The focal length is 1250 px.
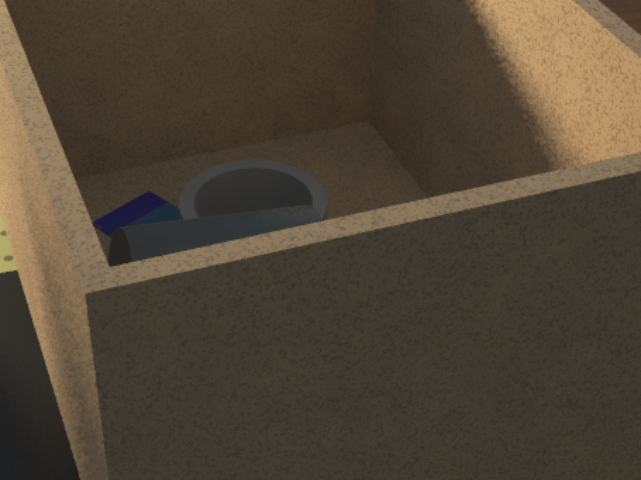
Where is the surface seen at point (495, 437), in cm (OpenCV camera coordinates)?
(8.3, 9.4, 60.1)

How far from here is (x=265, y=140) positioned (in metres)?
0.936

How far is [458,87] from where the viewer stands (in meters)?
0.799

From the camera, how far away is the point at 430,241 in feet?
1.668

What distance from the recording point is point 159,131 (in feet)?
2.940

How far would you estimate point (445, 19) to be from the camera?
796mm

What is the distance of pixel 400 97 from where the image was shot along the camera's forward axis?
2.926 ft

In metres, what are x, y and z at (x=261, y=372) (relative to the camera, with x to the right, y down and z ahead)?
(-0.025, 0.055, 0.517)

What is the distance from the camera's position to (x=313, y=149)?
3.046 feet

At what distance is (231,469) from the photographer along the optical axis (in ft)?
1.793

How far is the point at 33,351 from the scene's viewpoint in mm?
752

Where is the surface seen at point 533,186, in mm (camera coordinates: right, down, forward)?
(87, -22, 519)
